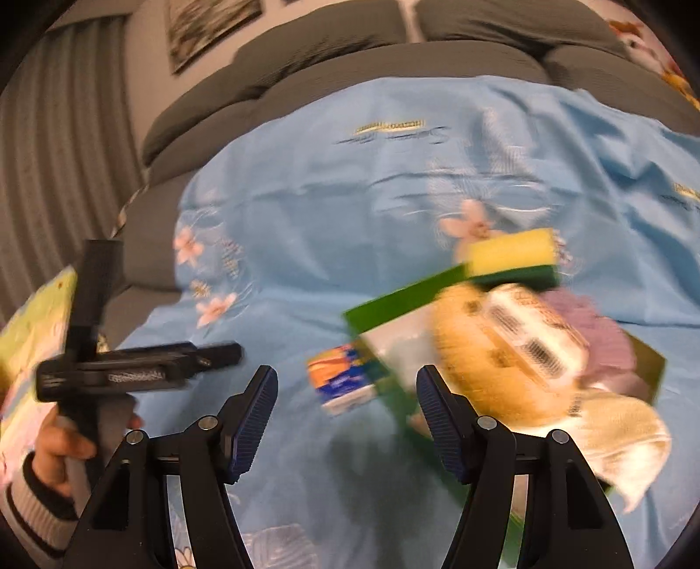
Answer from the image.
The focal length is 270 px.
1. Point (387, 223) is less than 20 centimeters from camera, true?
no
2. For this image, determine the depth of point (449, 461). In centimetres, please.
about 7.0 centimeters
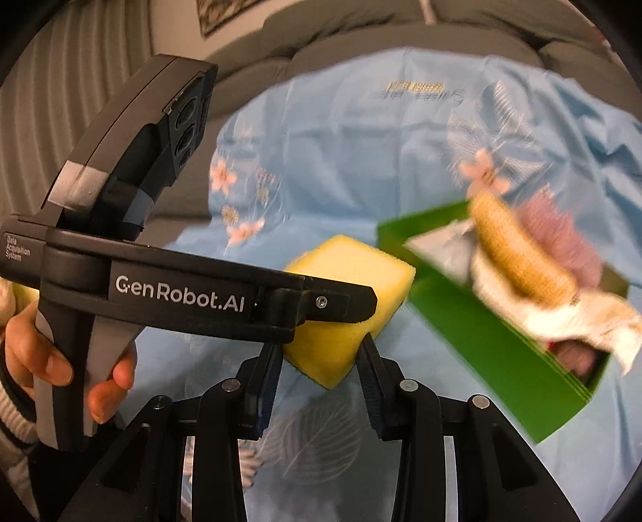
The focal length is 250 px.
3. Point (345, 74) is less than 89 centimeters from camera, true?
yes
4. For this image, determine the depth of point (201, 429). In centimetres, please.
about 5.2 centimeters
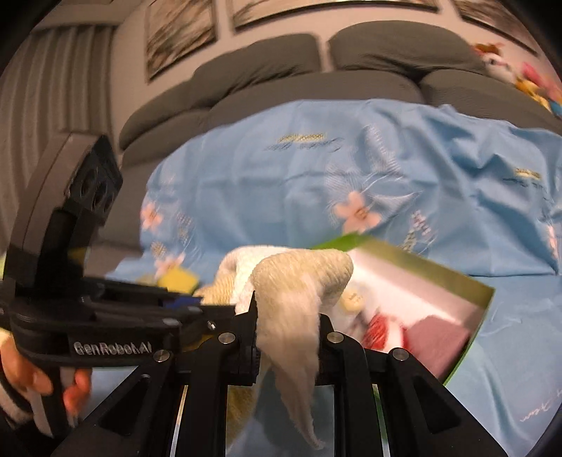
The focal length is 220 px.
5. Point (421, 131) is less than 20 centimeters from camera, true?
no
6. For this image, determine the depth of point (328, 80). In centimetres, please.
about 49.5 centimeters
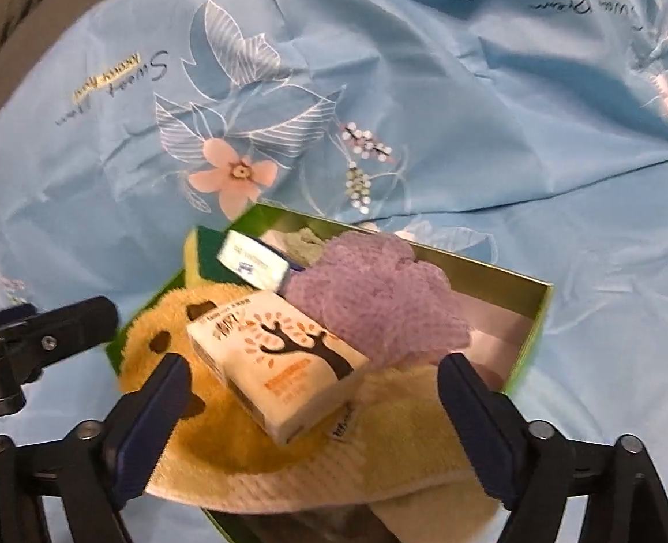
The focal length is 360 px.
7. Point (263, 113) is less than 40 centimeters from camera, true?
yes
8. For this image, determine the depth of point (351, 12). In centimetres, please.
about 24.4 centimeters
